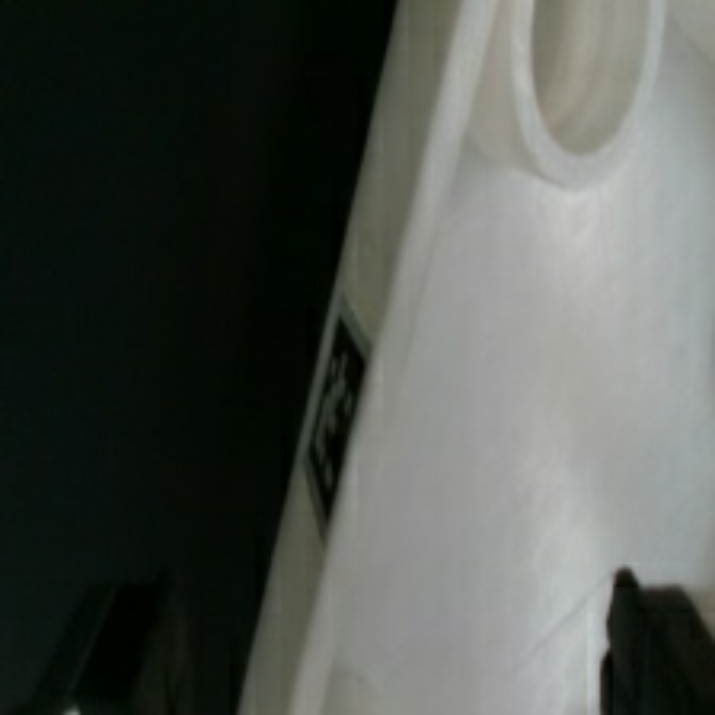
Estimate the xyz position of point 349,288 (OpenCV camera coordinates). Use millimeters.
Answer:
(-3, -8, 109)

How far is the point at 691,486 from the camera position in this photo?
6.11 inches

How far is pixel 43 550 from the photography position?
110 millimetres

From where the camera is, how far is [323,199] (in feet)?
0.378

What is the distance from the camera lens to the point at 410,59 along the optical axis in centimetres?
10.1

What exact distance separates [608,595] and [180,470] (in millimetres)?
125

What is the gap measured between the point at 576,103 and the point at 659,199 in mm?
47

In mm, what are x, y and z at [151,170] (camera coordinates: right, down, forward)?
(-44, -21, 105)

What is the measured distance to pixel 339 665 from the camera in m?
0.131

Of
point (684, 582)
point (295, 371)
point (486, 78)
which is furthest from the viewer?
point (684, 582)

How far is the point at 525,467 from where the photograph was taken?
0.451ft

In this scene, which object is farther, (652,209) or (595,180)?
(652,209)

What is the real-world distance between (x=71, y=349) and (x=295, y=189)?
0.051 meters

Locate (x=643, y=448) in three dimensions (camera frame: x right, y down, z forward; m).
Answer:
(0.082, 0.016, 0.148)

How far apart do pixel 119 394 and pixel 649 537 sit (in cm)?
14.9

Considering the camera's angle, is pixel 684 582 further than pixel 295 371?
Yes

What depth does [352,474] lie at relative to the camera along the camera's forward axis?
94 mm

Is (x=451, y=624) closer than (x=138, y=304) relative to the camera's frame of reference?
No

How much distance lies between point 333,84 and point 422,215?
3.6cm

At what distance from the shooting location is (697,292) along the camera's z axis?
144 mm

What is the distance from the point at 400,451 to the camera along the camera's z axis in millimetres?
127

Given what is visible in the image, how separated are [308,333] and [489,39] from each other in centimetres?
5.4

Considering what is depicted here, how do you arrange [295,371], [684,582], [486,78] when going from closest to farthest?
[486,78]
[295,371]
[684,582]
